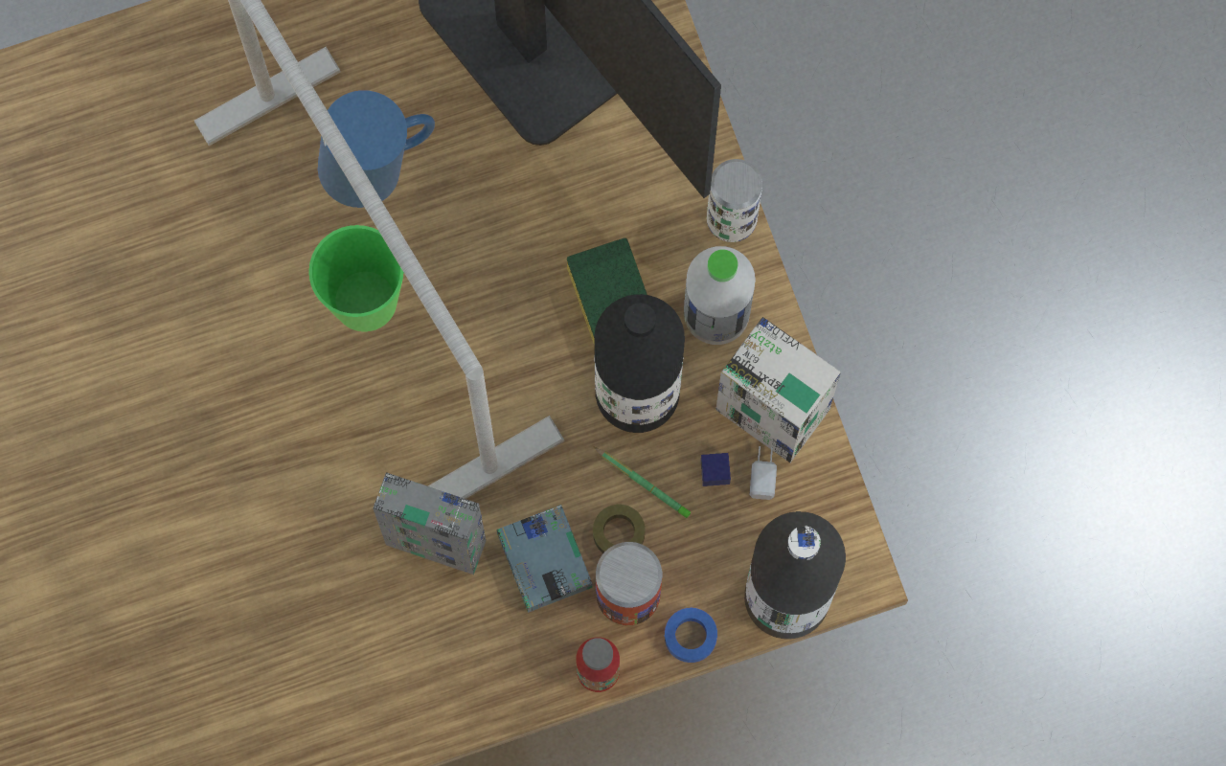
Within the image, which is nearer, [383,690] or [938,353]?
[383,690]

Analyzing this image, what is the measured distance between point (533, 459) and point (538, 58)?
43.2 cm

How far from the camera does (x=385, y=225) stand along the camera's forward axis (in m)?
3.10

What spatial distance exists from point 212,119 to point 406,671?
62.2 centimetres

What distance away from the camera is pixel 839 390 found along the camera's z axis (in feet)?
14.16

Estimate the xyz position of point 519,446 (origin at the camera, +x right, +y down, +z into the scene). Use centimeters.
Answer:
(-9.6, 6.6, 349.3)

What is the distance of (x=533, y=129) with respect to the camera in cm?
357.3

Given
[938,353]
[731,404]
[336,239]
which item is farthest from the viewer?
[938,353]

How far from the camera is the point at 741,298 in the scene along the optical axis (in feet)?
11.13

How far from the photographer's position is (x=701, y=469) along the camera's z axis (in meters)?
3.50

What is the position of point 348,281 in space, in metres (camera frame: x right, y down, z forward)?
(-0.257, -0.098, 3.291)

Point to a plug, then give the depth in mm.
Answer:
[762, 479], 3470 mm

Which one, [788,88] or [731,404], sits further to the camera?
[788,88]

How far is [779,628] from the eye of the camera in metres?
3.40

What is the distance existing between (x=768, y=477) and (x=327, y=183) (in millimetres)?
548

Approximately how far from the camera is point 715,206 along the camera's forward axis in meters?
3.45

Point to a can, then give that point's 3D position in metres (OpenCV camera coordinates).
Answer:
(734, 200), at (0.122, -0.184, 3.426)

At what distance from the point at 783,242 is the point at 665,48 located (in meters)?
1.25

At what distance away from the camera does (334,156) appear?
10.232 feet
